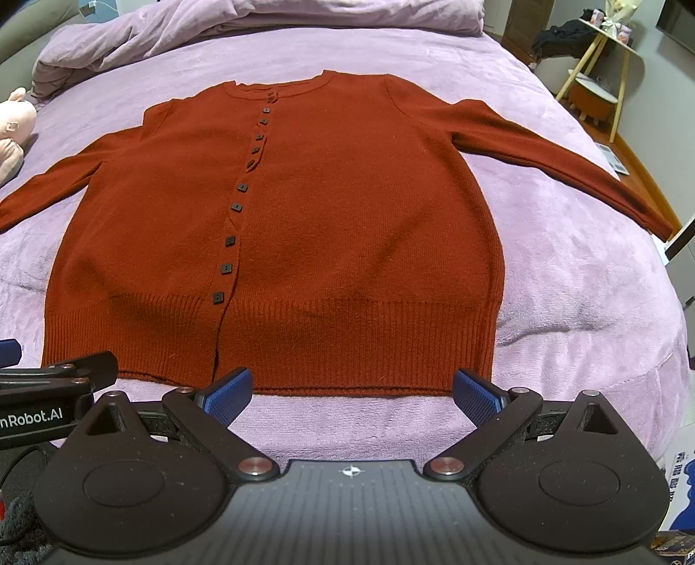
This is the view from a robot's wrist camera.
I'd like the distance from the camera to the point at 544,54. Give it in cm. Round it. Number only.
152
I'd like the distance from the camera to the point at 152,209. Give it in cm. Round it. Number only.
29
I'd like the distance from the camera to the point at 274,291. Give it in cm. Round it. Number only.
25
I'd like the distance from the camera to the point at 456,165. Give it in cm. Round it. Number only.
32
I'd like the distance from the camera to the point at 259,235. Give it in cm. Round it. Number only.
28
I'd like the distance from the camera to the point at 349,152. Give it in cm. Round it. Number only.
34
